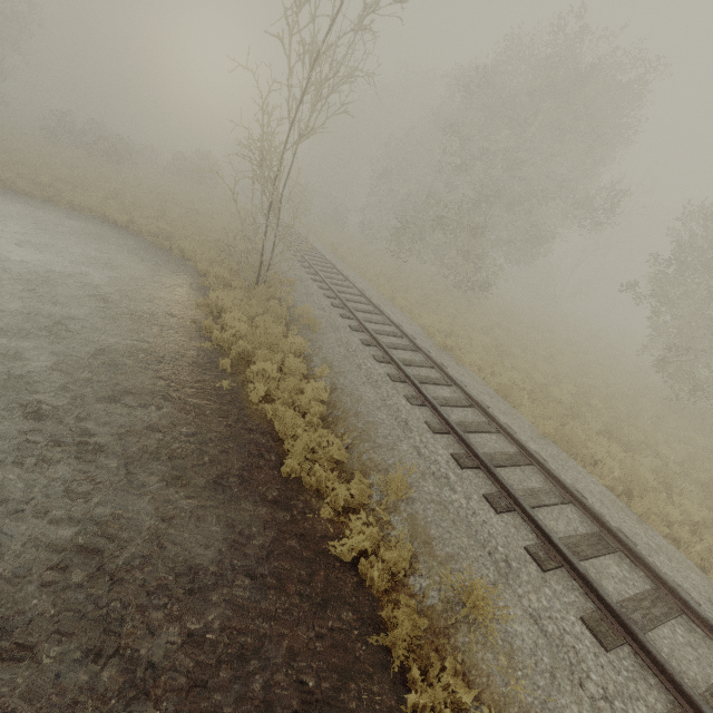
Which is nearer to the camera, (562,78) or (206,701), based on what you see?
(206,701)

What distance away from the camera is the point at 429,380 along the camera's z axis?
9703 mm

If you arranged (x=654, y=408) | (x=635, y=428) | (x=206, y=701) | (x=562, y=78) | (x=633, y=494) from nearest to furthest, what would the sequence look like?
(x=206, y=701)
(x=633, y=494)
(x=635, y=428)
(x=654, y=408)
(x=562, y=78)

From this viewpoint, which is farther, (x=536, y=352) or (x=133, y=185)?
(x=133, y=185)

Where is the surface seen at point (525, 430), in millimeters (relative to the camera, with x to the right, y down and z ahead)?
(4383, 1924, 9258)

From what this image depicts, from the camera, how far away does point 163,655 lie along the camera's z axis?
12.0 ft

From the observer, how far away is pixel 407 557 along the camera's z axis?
4980mm

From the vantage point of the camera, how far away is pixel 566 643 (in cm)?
434

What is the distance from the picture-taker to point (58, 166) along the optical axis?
71.3 feet

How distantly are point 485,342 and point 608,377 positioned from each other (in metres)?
6.17

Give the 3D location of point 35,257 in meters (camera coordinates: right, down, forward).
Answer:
(-9.86, -3.02, 10.94)

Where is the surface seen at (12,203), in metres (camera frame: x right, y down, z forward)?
(-14.21, -6.33, 14.74)

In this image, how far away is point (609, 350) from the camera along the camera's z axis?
77.1 ft

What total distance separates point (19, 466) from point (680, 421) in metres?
19.6

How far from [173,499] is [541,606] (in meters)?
5.27

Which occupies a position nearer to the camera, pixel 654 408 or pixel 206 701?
pixel 206 701

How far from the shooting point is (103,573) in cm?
413

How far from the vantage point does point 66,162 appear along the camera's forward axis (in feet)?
80.1

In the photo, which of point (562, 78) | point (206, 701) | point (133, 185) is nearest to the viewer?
point (206, 701)

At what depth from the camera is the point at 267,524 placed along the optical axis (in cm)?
528

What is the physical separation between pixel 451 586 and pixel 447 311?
17.0 metres

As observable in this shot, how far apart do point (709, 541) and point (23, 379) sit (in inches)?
548
